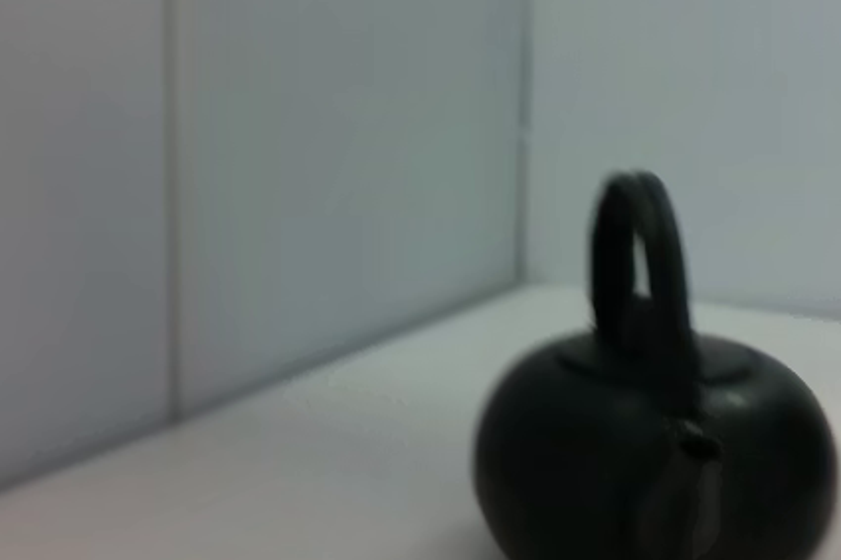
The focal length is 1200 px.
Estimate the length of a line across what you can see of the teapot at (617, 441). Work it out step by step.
Actual size ≈ 11.7 cm
Edge pixels: (491, 533), (750, 347)
Apparent size = √((750 - 491)² + (533 - 347)²) = 319 px
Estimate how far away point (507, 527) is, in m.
0.439
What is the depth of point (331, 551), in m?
0.505
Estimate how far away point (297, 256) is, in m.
0.710
